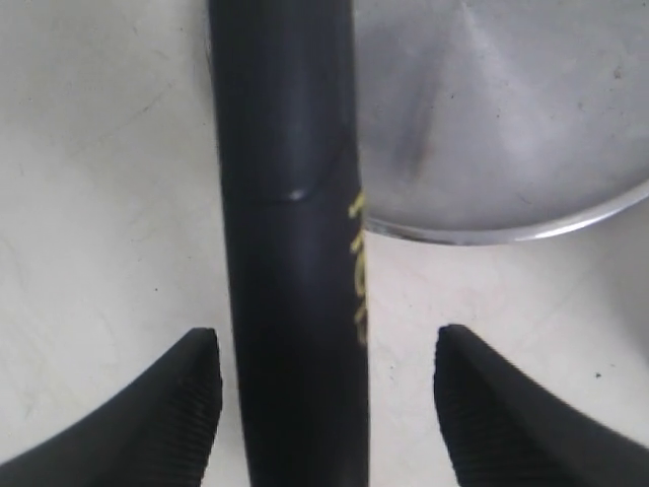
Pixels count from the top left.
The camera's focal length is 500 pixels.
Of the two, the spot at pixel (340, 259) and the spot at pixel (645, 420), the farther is the spot at pixel (645, 420).
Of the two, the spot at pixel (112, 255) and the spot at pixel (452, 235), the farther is the spot at pixel (112, 255).
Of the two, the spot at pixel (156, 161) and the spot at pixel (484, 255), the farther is the spot at pixel (156, 161).
